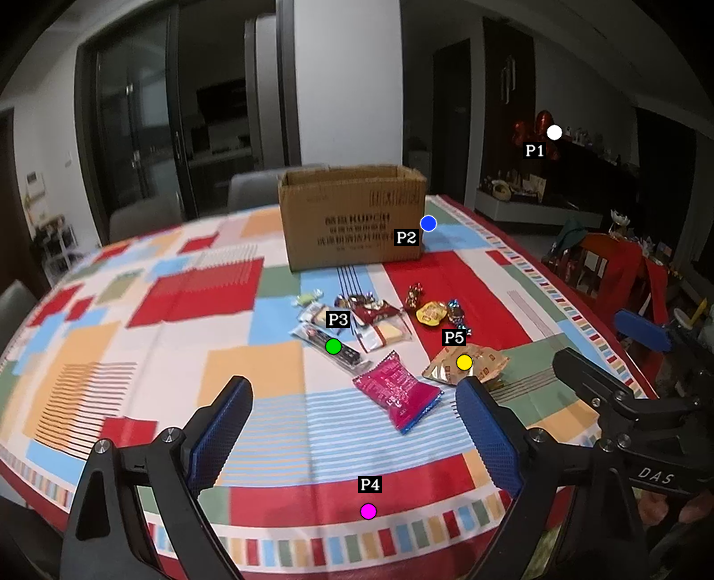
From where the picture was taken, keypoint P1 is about 189.9 centimeters away.
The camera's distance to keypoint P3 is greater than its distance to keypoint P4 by 13.2 centimeters.
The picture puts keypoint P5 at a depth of 25.5 centimeters.
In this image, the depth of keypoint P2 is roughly 64.5 centimeters.
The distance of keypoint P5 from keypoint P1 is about 320.6 centimeters.
